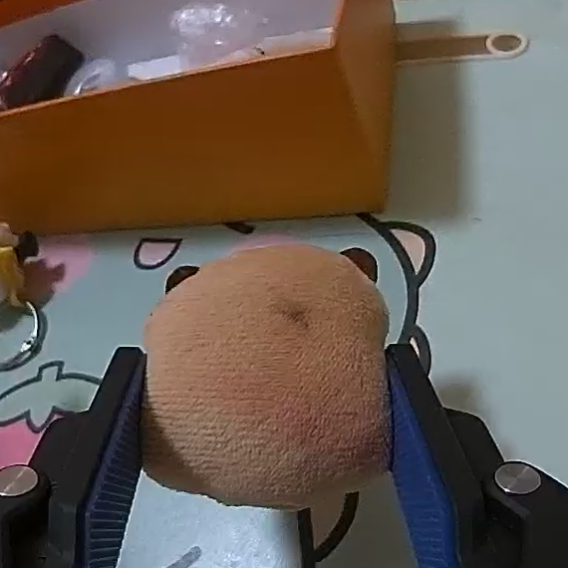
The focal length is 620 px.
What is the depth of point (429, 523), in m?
0.075
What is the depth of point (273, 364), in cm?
10.1
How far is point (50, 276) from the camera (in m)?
0.235
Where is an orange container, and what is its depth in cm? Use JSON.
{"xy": [289, 131], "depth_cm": 18.2}
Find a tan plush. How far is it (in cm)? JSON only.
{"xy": [266, 405], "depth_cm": 9.8}
